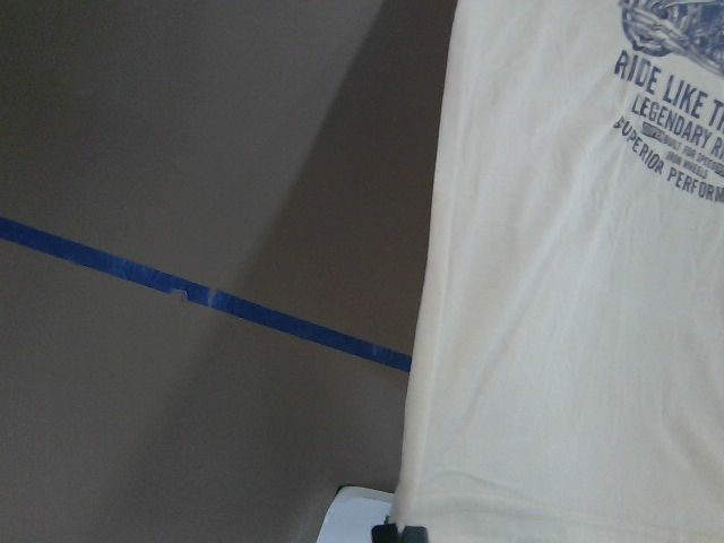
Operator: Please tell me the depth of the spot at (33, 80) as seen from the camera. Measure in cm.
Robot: 26.8 cm
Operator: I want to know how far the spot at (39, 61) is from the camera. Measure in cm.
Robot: 26.8 cm
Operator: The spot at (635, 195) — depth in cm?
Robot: 32.9 cm
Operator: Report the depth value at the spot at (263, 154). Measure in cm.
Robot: 30.4 cm
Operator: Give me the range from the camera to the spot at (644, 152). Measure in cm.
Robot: 33.0 cm
